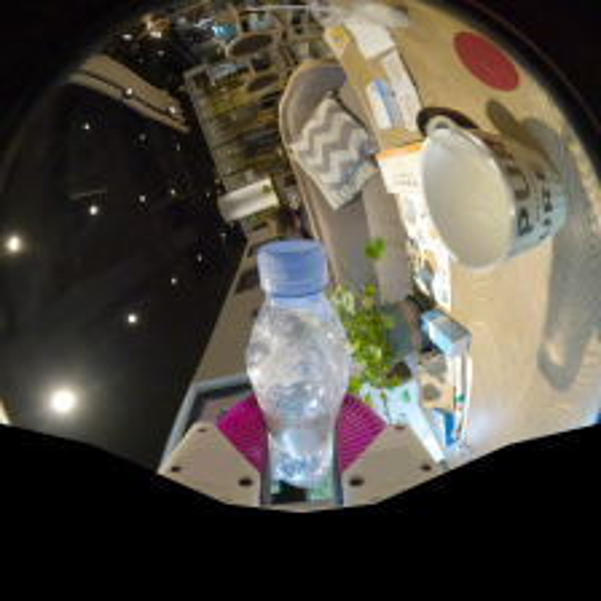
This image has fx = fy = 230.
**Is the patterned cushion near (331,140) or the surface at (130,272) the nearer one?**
patterned cushion near (331,140)

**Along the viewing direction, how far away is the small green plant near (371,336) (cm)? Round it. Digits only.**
45

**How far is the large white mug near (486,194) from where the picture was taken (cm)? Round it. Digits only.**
12

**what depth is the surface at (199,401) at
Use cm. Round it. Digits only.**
197

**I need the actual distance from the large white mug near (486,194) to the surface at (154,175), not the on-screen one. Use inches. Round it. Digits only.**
182

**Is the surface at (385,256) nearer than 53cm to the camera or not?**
No

